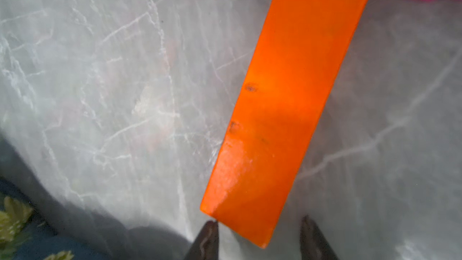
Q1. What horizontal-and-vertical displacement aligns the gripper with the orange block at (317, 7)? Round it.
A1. Right: 2 cm, up: 8 cm

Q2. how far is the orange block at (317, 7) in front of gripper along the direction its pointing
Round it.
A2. 2 cm

